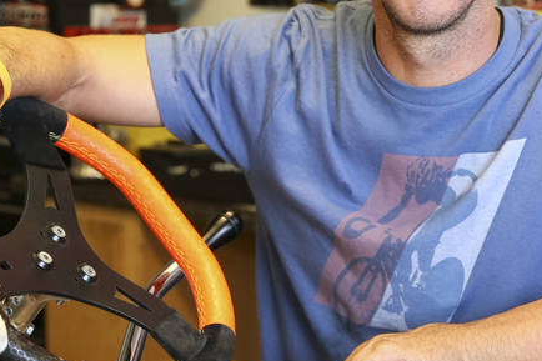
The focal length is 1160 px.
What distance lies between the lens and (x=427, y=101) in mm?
1383

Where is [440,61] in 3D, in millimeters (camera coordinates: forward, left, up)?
(1384, -204, 143)

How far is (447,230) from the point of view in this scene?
52.6 inches

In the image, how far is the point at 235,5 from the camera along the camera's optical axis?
10.7ft

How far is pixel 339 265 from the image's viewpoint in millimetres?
1415

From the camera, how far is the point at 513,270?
1318mm

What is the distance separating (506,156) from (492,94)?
9cm

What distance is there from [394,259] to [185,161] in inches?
53.9

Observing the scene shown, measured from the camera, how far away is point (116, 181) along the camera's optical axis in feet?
3.51

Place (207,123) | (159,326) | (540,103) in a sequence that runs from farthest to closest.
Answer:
(207,123)
(540,103)
(159,326)

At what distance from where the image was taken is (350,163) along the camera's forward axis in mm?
1431

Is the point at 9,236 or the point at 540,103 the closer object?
the point at 9,236

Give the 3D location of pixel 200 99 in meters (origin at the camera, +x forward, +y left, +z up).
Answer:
(1.55, 0.09, 0.11)

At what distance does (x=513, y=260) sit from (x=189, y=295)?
50.3 inches

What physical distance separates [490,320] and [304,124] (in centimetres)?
44

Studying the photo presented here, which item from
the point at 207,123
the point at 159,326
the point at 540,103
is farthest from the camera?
the point at 207,123

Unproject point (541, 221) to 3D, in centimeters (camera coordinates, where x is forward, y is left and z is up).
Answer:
(131, -31, -5)

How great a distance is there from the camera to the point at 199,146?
2711 mm

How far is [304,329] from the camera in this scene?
4.89 ft

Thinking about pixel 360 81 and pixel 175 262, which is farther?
pixel 360 81

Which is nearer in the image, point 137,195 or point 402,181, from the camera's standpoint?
point 137,195

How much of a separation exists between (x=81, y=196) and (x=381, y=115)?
1.49 meters

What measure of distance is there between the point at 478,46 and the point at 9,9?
200 centimetres
